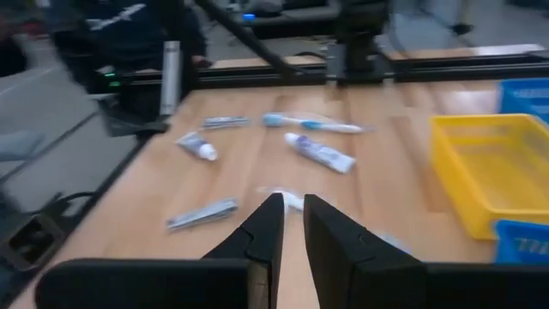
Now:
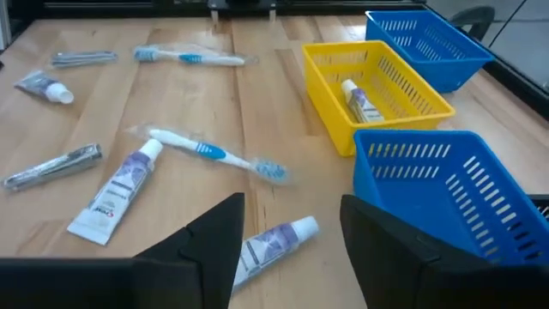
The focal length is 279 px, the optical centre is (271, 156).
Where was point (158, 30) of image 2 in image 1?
[282, 97]
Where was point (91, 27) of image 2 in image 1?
[229, 96]
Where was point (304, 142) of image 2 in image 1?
[428, 219]
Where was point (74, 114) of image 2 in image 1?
[214, 170]
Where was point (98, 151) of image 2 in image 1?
[234, 205]
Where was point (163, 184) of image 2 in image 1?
[286, 245]
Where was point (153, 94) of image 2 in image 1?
[277, 157]
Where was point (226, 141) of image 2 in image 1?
[346, 209]
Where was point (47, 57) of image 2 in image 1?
[199, 120]
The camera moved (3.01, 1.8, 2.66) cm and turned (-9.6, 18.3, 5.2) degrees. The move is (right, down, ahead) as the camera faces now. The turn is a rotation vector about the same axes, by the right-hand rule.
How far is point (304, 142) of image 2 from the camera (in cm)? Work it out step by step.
Match in image 1: (428, 219)
Lens distortion: small
Without the rotation = (428, 219) rotated by (9.6, -18.3, -5.2) degrees = (326, 158)
Shift in x = 326 − 304 = 22 px
Pixels from centre = 326 − 271 = 55 px
Depth = (focal length × move right − pixels from centre × move ahead) ÷ shift = (279 × 3.01 − 55 × 2.66) ÷ 22 = (839.79 − 146.3) ÷ 22 = 693.49 ÷ 22 = 31.5 cm
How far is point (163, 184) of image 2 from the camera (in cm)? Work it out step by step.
Match in image 1: (286, 245)
Lens distortion: small
Without the rotation = (286, 245) rotated by (9.6, -18.3, -5.2) degrees = (202, 200)
Shift in x = 202 − 163 = 39 px
Pixels from centre = 202 − 271 = -69 px
Depth = (focal length × move right − pixels from centre × move ahead) ÷ shift = (279 × 3.01 − (-69) × 2.66) ÷ 39 = (839.79 − (-183.54)) ÷ 39 = 1023.33 ÷ 39 = 26.2 cm
